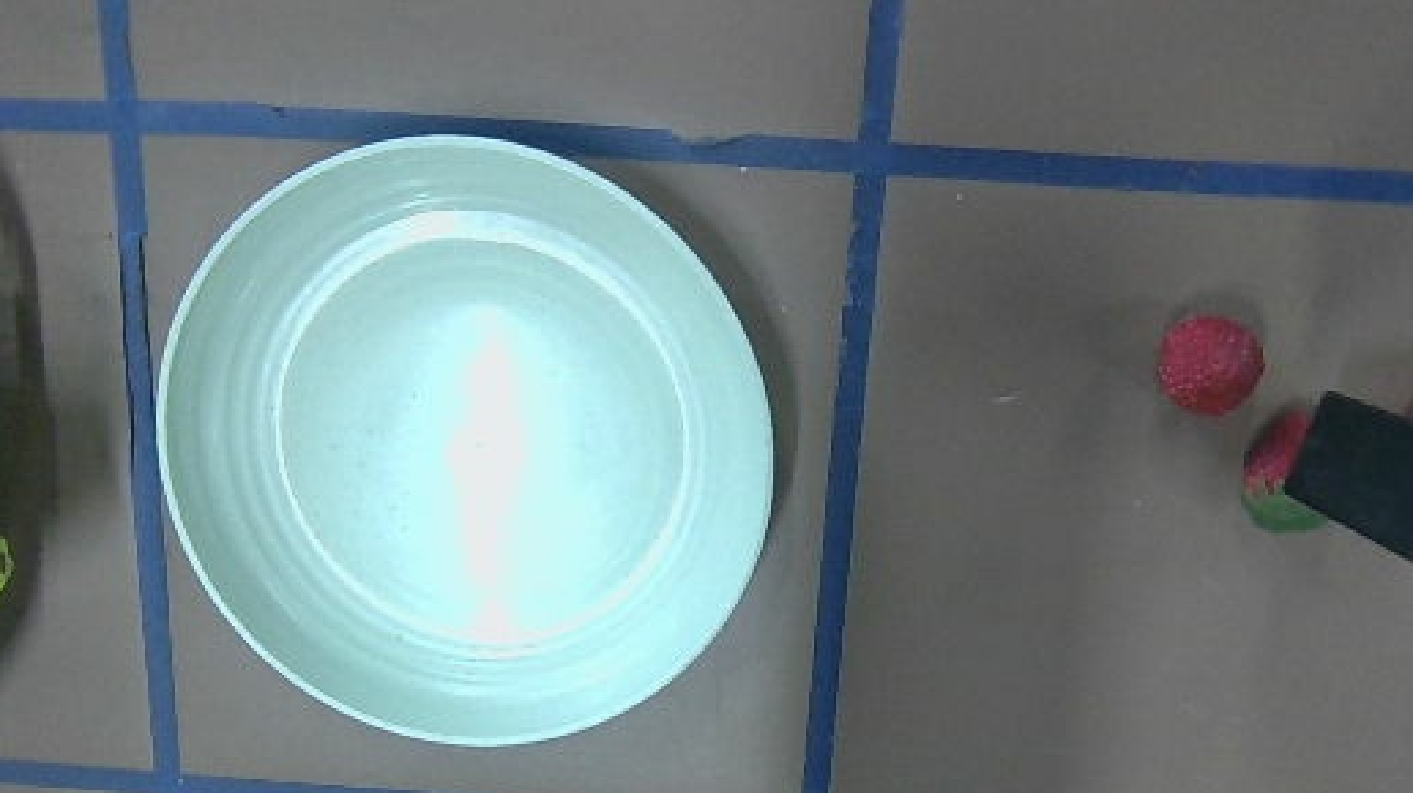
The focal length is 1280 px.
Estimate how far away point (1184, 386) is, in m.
0.39
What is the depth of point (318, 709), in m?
0.46
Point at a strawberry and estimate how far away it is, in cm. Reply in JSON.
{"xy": [1212, 359], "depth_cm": 38.7}
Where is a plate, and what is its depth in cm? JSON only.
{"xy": [463, 417], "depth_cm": 41.7}
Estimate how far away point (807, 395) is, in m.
0.42
